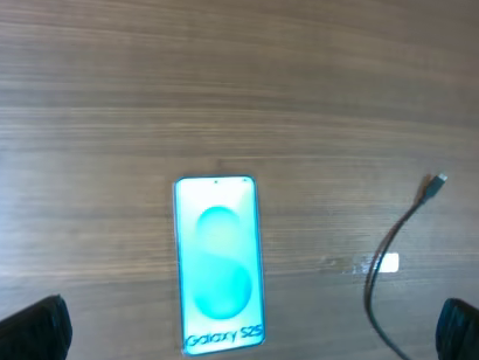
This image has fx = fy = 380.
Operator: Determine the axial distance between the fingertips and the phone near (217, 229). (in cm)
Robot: About 20.0 cm.
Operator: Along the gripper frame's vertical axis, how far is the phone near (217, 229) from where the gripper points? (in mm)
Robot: 105 mm down.
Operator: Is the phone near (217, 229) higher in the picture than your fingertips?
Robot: Yes.
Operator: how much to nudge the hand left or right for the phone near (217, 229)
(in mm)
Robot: 34 mm to the left.
